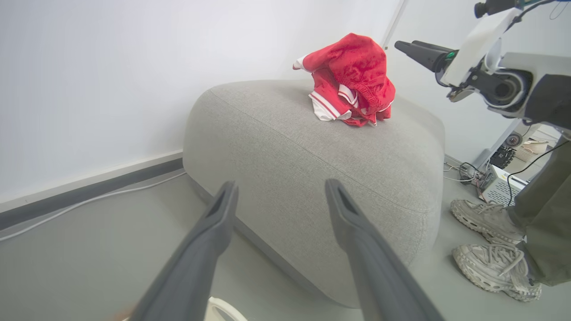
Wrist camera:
**Question:** Out of the spot at pixel (289,87) and the clothing at (353,76), which one is the farther away?
(1) the clothing at (353,76)
(2) the spot at pixel (289,87)
**Answer:** (2)

**Question:** How far is the white wall at (111,67) from where the picture was taken?
(1) 22cm
(2) 44cm
(3) 11cm
(4) 88cm
**Answer:** (2)

**Question:** Guess how far the spot at pixel (333,74) is from the lens.
(1) 45cm
(2) 22cm
(3) 31cm
(4) 65cm
**Answer:** (1)

